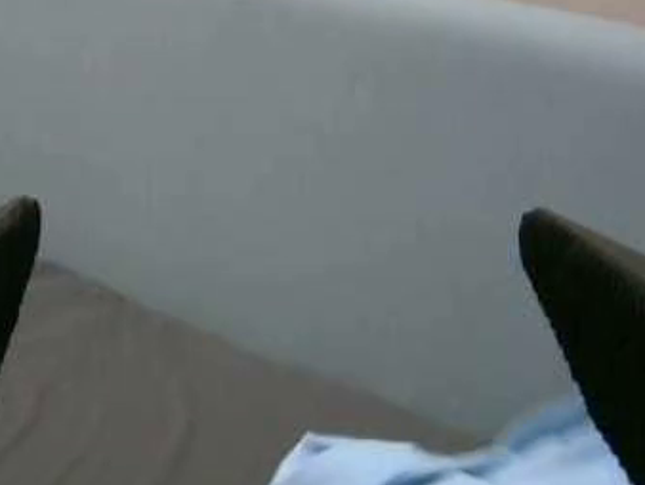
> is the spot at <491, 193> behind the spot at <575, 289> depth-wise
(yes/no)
yes
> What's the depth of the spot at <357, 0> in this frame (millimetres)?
approx. 488 millimeters
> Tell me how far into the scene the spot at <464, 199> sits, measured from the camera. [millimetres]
approx. 517 millimeters
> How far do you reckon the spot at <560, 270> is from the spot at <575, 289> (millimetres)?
approx. 5 millimeters
